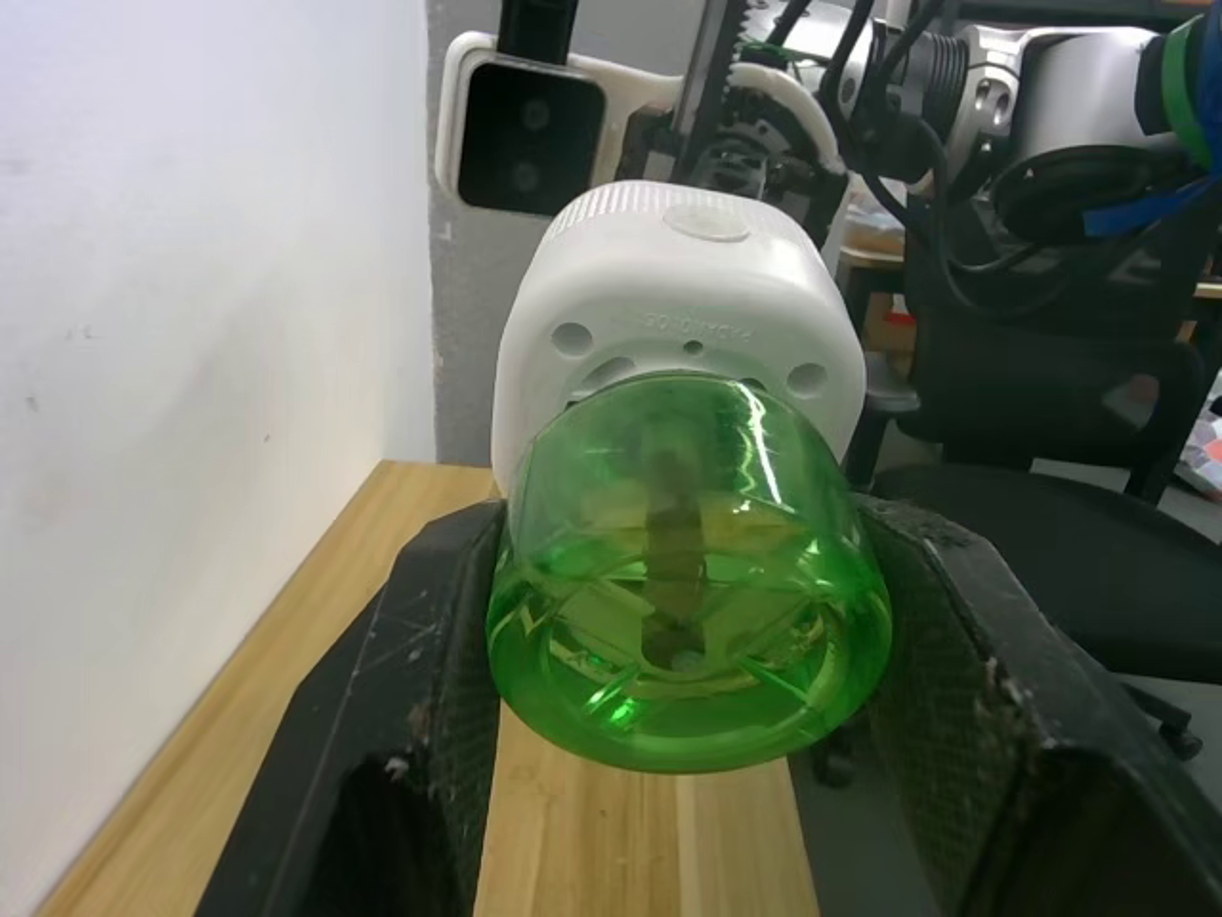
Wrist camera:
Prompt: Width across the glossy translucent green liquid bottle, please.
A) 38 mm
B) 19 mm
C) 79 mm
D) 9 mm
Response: A

